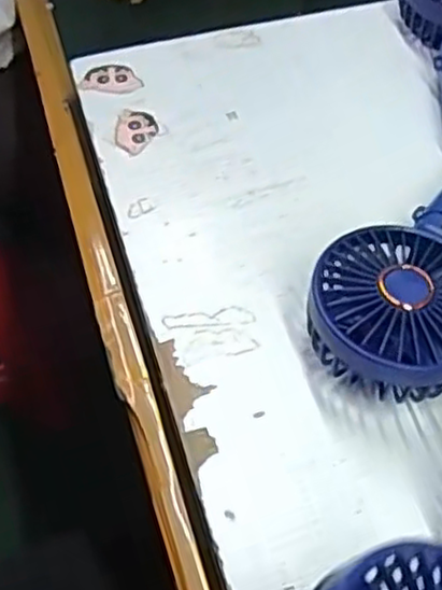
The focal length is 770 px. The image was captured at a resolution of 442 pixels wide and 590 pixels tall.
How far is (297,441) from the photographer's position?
14.40 inches

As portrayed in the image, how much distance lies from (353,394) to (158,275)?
0.123m

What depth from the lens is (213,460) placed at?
1.180ft

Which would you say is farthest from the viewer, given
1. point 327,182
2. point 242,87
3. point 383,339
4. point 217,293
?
point 242,87

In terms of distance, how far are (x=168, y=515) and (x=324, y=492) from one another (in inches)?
3.04

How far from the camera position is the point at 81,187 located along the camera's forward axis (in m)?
0.540

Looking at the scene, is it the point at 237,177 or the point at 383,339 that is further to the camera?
the point at 237,177

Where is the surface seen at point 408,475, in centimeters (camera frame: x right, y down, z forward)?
(8.7, 8.3, 35.6)

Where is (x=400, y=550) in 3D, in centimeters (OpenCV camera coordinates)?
(5.4, 7.7, 23.2)

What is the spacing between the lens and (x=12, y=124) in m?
0.724

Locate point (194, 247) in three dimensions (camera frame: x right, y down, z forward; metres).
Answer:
(-0.015, -0.027, 0.434)

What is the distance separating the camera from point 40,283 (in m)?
0.938

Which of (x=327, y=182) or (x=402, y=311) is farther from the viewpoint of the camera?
(x=327, y=182)

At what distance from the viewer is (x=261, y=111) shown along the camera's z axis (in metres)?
0.497

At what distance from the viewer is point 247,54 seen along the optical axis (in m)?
0.534

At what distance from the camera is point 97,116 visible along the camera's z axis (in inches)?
19.26

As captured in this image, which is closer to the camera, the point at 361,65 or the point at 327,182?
the point at 327,182

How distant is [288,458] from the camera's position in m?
0.362

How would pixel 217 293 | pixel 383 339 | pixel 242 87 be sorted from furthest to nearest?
pixel 242 87 > pixel 217 293 > pixel 383 339

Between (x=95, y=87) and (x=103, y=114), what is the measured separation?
1.23 inches

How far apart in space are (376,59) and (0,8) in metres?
0.314

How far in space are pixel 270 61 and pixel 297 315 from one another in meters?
0.216

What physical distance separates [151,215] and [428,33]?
0.806 feet
